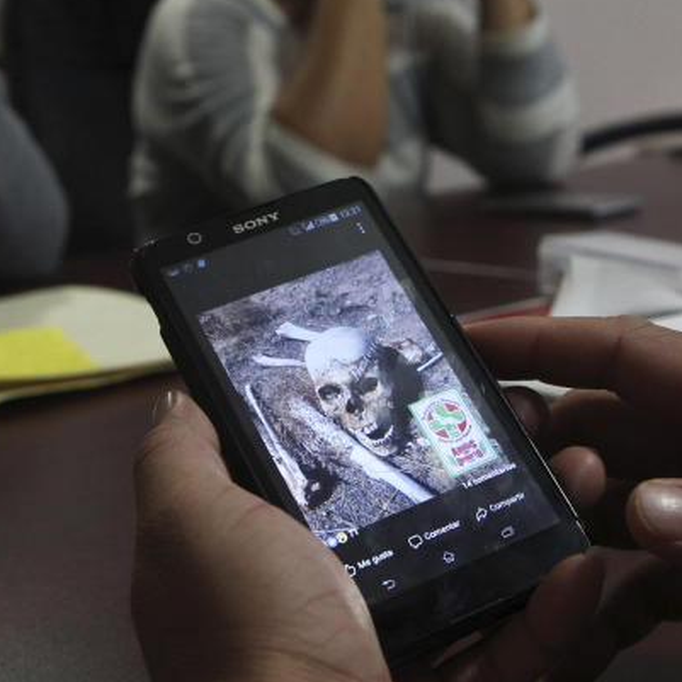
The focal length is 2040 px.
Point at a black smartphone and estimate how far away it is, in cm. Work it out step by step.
Location: (359, 410)
Edge pixels: (216, 220), (516, 608)
Apparent size = √((516 − 216)² + (608 − 220)²) = 490 px
True size ≈ 16.1 cm
Depth = focal length × true size ÷ apparent size = 2040 × 16.1 ÷ 490 = 67.0 cm
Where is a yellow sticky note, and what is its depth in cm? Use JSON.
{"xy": [16, 354], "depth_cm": 97.8}
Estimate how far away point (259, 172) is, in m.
1.487
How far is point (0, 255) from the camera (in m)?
1.317
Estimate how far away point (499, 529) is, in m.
0.655
